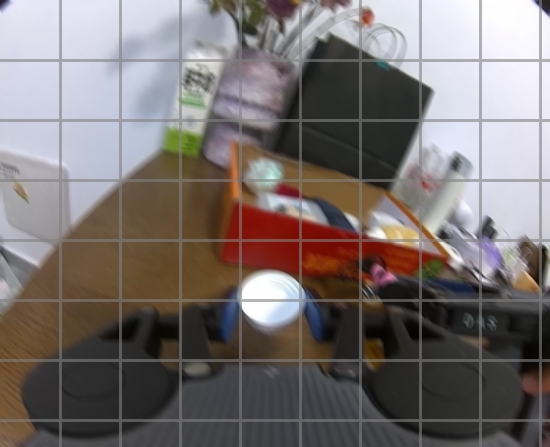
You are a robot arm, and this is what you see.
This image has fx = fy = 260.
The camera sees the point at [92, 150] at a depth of 556 millimeters.
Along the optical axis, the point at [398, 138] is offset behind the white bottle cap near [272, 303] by 323 millimeters.
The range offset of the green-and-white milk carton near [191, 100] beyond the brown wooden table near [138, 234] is 178 millimeters.
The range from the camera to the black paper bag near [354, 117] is 451 millimeters.
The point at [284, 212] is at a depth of 284 millimeters.
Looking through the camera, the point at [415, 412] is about 38 millimeters away.
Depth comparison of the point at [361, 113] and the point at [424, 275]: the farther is the point at [361, 113].
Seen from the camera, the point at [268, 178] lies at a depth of 390 millimeters.
